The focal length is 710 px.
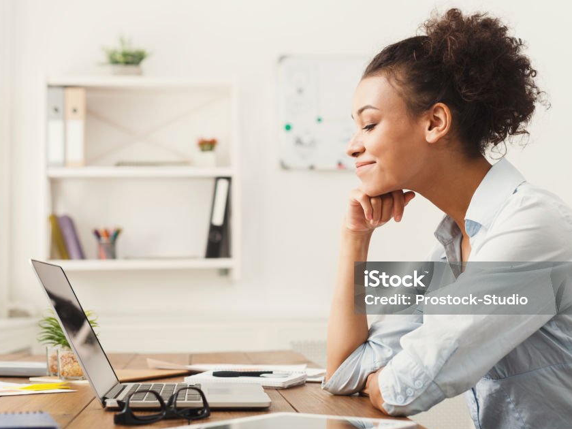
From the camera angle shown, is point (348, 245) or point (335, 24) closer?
point (348, 245)

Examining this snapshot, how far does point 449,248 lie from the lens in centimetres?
144

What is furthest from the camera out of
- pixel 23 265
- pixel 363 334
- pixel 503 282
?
pixel 23 265

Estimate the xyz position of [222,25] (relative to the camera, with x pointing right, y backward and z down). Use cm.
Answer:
(-28, -314, -84)

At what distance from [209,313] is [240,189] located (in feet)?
1.80

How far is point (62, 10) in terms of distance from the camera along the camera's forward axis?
308cm

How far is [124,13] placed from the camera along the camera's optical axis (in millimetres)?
3104

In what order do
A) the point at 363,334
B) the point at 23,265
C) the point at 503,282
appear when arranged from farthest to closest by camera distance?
the point at 23,265, the point at 363,334, the point at 503,282

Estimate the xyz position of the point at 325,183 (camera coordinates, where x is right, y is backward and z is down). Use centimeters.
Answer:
(18, -314, -14)

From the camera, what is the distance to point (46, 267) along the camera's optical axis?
1.11 m

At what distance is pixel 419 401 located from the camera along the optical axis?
948mm

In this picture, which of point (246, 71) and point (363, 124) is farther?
point (246, 71)

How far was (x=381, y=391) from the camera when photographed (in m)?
0.98

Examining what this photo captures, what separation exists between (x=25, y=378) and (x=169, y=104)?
1.87 metres

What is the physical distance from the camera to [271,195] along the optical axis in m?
3.12

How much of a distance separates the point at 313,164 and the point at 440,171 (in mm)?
1832

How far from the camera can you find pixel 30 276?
9.90 feet

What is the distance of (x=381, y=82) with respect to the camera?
1.29 m

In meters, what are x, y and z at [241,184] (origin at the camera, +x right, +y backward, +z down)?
(-0.20, -3.12, -0.13)

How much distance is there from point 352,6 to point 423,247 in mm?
1131

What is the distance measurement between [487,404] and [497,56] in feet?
2.00

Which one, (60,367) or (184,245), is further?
(184,245)

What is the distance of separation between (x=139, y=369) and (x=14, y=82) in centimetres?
198
